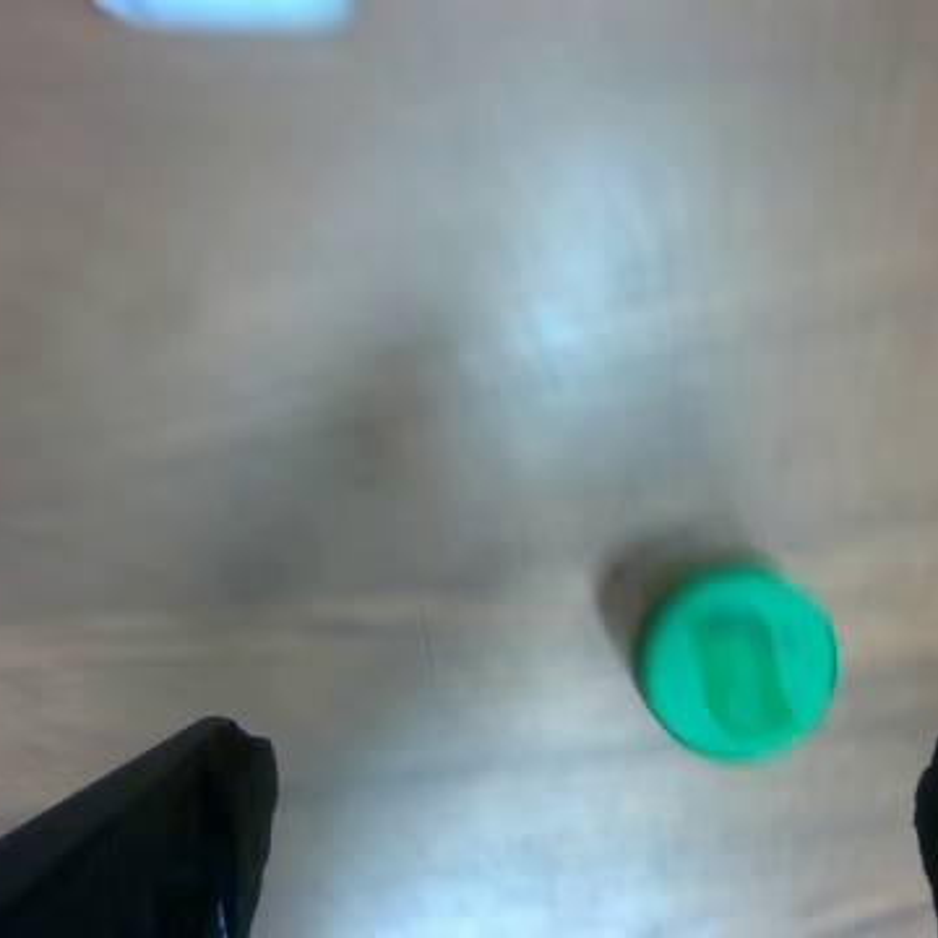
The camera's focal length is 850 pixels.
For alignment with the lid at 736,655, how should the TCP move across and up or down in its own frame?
It's 0.049 m right and 0.103 m down.
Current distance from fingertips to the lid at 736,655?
Around 0.189 m to the lid at 736,655.
